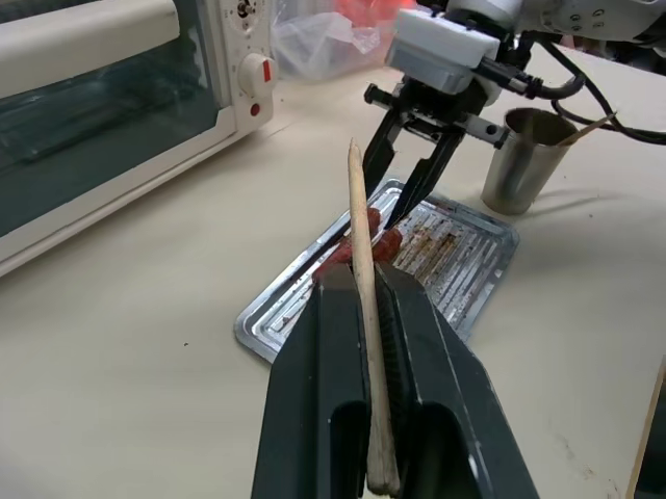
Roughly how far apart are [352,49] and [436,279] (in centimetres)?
37.8

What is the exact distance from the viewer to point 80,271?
32.1 cm

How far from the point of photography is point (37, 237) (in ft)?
0.969

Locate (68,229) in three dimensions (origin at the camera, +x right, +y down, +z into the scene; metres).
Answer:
(-0.202, -0.016, 0.314)

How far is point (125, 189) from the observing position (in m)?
0.334

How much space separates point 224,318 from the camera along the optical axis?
29.4 cm

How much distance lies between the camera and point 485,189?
0.397 meters

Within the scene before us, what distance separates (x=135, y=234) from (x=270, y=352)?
0.169 meters

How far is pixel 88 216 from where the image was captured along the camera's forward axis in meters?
0.322

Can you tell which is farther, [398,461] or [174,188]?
[174,188]

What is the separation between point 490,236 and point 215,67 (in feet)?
0.933

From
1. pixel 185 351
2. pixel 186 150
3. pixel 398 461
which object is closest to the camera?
pixel 398 461

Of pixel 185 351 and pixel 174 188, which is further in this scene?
pixel 174 188

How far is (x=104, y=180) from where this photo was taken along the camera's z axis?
1.044 feet

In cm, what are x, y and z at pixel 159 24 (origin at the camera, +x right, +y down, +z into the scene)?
(-10.5, -14.1, 25.2)

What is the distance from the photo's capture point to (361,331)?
6.9 cm

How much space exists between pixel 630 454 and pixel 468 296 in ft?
0.438
